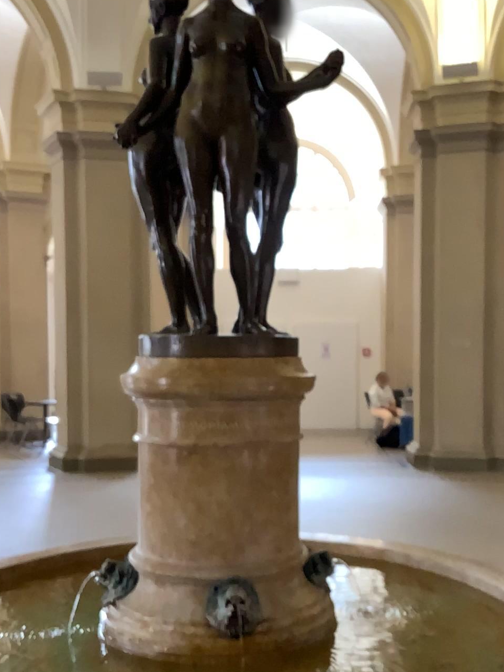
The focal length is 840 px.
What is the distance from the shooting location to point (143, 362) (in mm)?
2154

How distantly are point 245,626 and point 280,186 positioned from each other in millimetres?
1180

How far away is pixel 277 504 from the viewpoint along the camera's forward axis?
85.9 inches

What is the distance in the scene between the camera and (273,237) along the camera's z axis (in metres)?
2.36

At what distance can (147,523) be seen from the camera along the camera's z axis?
85.6 inches

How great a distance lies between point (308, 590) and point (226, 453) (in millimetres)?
464

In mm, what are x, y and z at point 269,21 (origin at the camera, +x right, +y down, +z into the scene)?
(49, -880, 2416)

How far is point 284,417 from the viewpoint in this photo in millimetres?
2183

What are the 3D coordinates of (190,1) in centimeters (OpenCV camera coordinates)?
(-16, -90, 233)

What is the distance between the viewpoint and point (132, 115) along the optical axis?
2.22m

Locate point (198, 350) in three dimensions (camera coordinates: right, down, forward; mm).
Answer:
(-135, 39, 2144)

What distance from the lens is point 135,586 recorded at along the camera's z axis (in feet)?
7.22

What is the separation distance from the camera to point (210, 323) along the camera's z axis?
2.25 m

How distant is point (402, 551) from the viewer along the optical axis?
2.95 meters
